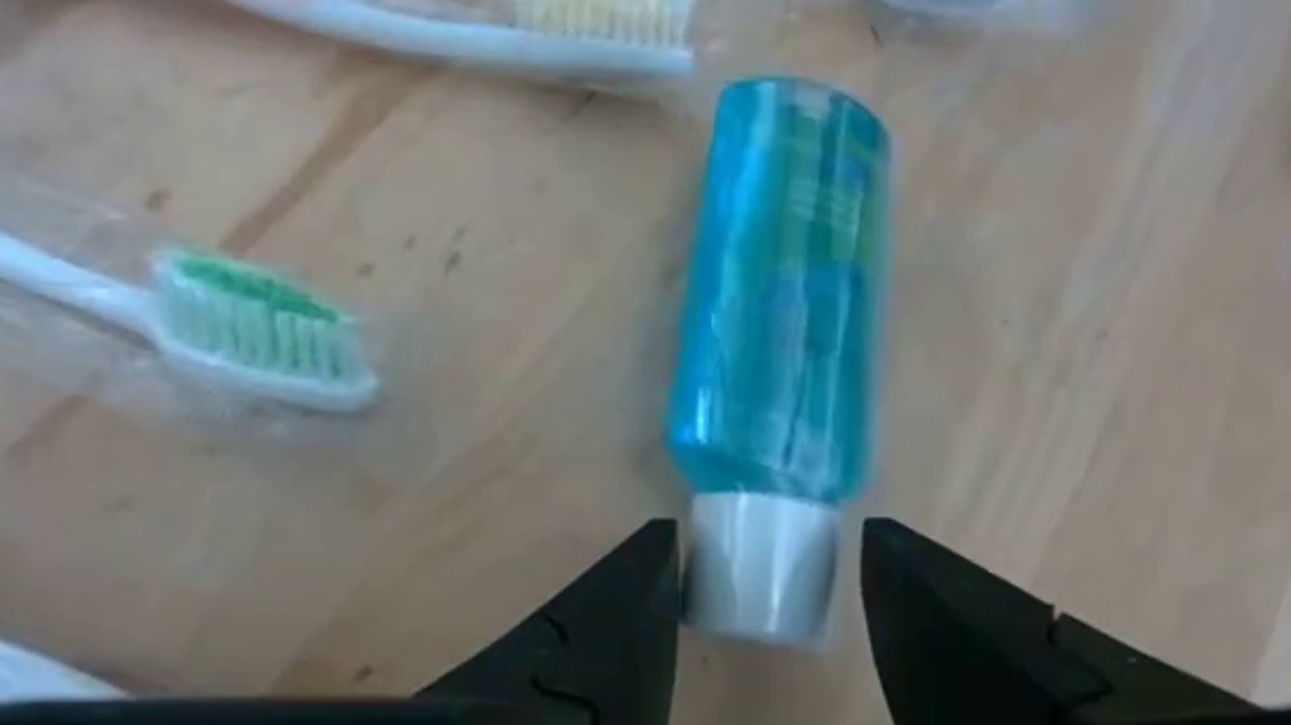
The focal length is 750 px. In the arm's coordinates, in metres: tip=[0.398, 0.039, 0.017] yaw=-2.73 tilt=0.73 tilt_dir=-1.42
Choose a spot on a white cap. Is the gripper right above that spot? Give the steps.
White cap: at (760, 566)
Where the gripper would land: (767, 548)
Offset right in the picture ≈ -0.003 m
Offset up in the picture ≈ -0.003 m
Picture right, in the arm's axes = (cos(yaw), sin(yaw)) = (cos(-2.73), sin(-2.73)) = (-0.916, -0.400)
Picture up, in the arm's axes = (-sin(yaw), cos(yaw)) = (0.400, -0.916)
Move = offset right × picture right + offset up × picture up = -0.003 × (-0.916, -0.400) + (-0.003) × (0.400, -0.916) = (0.002, 0.004) m
Goal = tip + move = (0.398, 0.039) + (0.002, 0.004) = (0.400, 0.043) m
Distance to move = √(0.002² + 0.004²) = 0.004 m
Lined up (within 0.02 m)? 0.004 < 0.02, so yes
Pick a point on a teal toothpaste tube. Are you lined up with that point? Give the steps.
Teal toothpaste tube: at (779, 275)
Where the gripper would land: (767, 548)
Offset right in the picture ≈ -0.003 m
Offset up in the picture ≈ 0.035 m
Picture right, in the arm's axes = (cos(yaw), sin(yaw)) = (cos(-2.73), sin(-2.73)) = (-0.916, -0.400)
Picture up, in the arm's axes = (-sin(yaw), cos(yaw)) = (0.400, -0.916)
Move = offset right × picture right + offset up × picture up = -0.003 × (-0.916, -0.400) + 0.035 × (0.400, -0.916) = (0.017, -0.031) m
Goal = tip + move = (0.398, 0.039) + (0.017, -0.031) = (0.415, 0.008) m
Distance to move = √(0.017² + (-0.031)²) = 0.035 m
Lined up (within 0.02 m)? 0.035 ≥ 0.02, so no
